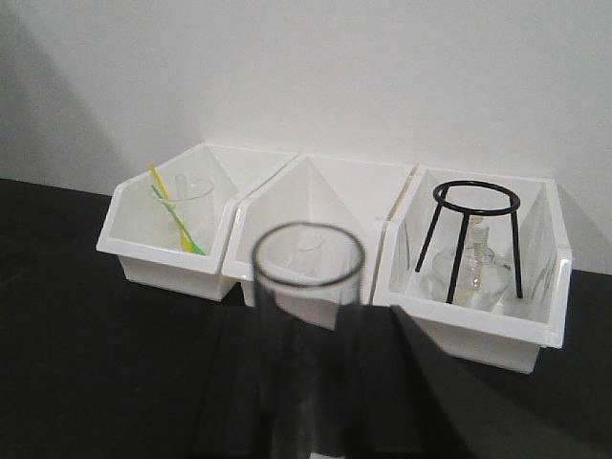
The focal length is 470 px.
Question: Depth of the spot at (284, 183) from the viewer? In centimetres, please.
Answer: about 58.7 centimetres

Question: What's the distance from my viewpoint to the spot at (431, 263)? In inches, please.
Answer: about 22.0 inches

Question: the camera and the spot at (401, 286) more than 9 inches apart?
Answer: yes

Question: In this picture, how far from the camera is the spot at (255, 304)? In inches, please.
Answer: about 4.2 inches

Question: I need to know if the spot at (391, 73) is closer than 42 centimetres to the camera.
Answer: no

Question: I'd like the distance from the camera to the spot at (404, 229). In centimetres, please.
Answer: about 48.8 centimetres

